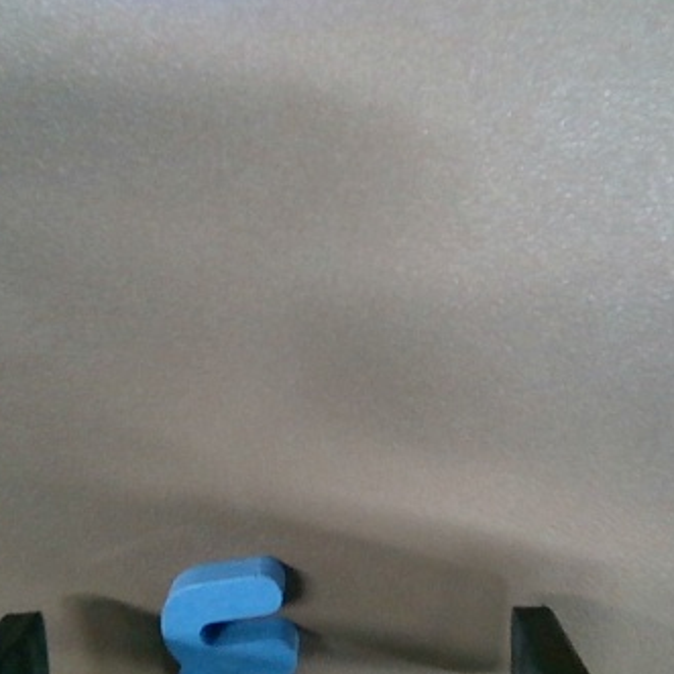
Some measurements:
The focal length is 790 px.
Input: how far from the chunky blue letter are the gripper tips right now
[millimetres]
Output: 19
